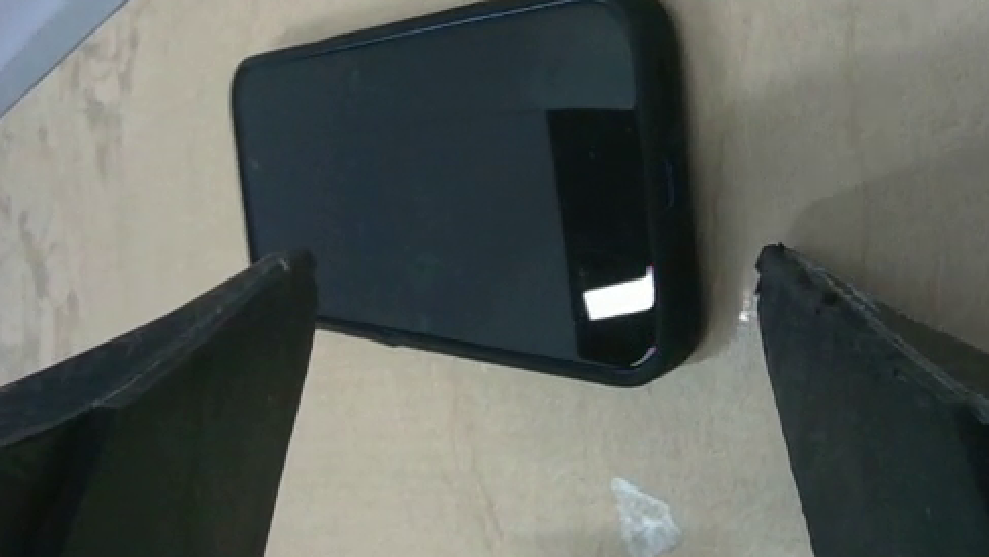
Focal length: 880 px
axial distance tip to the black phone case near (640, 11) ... 0.045 m.
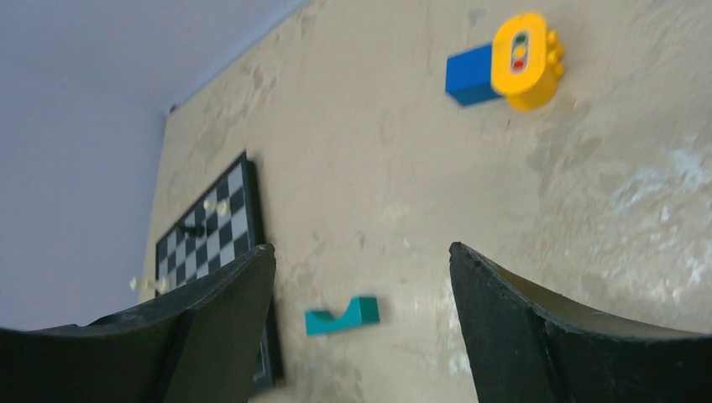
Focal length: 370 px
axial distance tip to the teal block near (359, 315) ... 0.066 m.
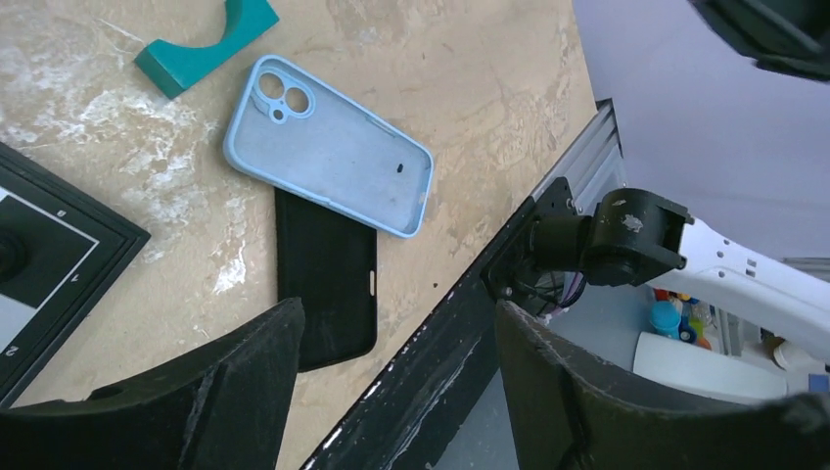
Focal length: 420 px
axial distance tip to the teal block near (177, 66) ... 0.125 m.
